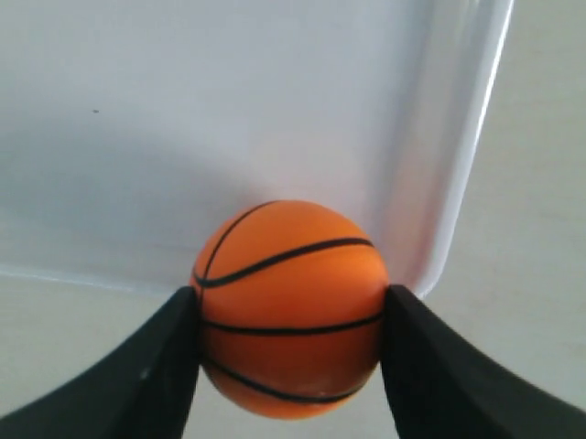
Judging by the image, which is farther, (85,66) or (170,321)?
(85,66)

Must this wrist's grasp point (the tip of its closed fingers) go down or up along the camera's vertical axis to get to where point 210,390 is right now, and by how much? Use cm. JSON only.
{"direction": "down", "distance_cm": 5.4}

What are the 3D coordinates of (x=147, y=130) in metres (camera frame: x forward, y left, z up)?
(0.152, 0.048, 0.024)

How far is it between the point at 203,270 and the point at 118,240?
3.01 inches

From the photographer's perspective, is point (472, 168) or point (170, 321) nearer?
point (170, 321)

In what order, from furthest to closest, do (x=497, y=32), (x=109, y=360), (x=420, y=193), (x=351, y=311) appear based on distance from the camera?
(x=420, y=193) → (x=497, y=32) → (x=351, y=311) → (x=109, y=360)

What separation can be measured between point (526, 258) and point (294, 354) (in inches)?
3.97

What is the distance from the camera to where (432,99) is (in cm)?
13.5

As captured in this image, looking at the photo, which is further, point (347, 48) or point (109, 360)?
point (347, 48)

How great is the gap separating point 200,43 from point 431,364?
108 millimetres

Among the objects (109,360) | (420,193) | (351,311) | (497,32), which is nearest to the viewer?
(109,360)

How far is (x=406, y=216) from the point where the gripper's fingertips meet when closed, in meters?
0.058

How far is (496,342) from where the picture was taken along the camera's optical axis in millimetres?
175

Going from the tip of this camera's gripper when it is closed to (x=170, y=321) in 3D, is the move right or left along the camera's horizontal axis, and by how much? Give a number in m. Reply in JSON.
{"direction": "left", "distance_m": 0.025}

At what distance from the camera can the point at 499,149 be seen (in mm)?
142

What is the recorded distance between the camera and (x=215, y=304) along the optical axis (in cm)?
10.5

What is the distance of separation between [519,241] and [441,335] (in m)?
0.081

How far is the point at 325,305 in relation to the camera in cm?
10.0

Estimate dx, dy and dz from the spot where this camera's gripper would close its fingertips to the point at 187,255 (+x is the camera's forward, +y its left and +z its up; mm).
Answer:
(52, 39, 11)

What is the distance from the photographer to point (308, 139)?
0.480ft

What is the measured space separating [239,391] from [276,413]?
0.034ft

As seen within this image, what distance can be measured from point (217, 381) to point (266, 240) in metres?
0.036

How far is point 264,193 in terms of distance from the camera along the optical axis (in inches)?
6.18

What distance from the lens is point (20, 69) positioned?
0.147m

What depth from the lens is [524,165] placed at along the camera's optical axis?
14.4 cm

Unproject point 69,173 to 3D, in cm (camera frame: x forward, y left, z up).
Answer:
(16.3, 8.0, 1.0)

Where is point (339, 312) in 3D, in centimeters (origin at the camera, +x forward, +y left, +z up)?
(10.1, -1.1, -2.5)
